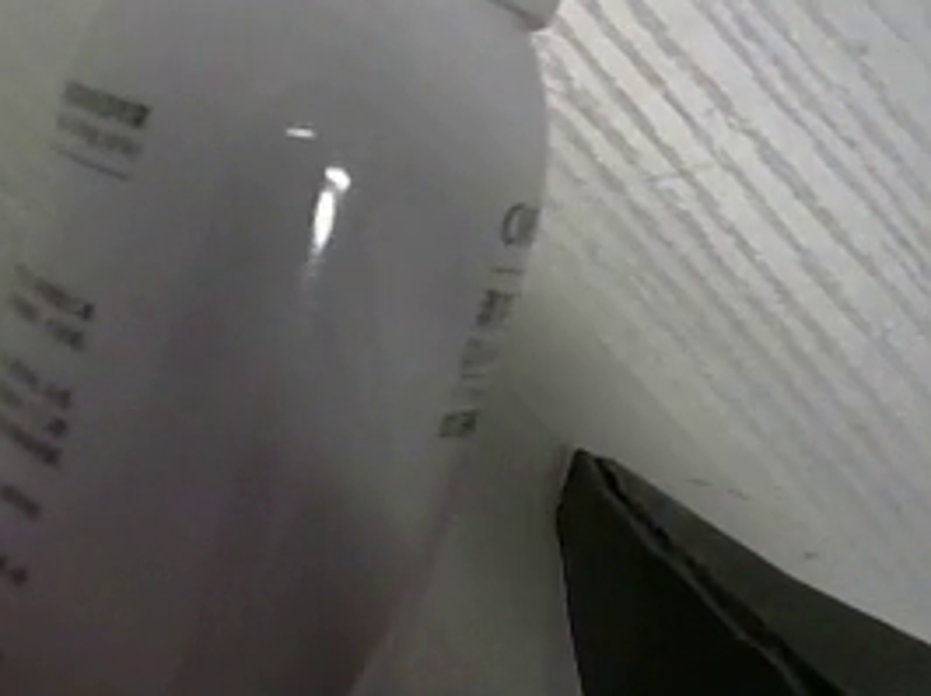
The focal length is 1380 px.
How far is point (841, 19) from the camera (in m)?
0.14
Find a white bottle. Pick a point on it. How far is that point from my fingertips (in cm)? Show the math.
Where the fingertips would meet: at (222, 491), depth ~ 14.9 cm
White bottle: at (267, 281), depth ~ 10.7 cm
Forward = object depth - fingertip depth = 10.7 - 14.9 = -4.2 cm
Right of the fingertips ~ 0.5 cm
Down from the fingertips ~ -2.1 cm
Distance = sqrt(forward**2 + right**2 + down**2) = sqrt((-4.2)**2 + 0.5**2 + (-2.1)**2) = 4.7 cm
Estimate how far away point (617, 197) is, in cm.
14.6
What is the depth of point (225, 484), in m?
0.11
